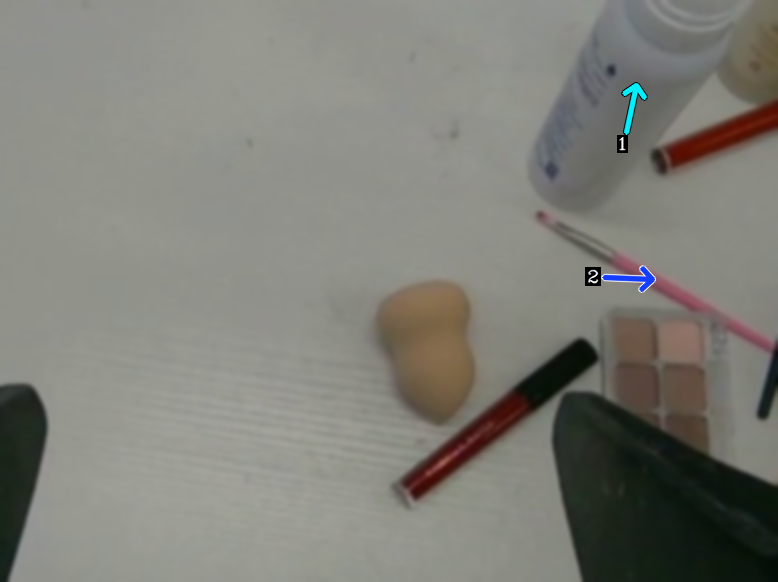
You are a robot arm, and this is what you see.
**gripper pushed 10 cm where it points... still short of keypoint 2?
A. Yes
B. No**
A.

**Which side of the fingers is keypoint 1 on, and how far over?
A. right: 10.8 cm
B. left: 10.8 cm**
A.

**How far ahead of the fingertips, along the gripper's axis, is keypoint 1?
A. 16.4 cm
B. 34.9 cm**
A.

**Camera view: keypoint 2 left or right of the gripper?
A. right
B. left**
A.

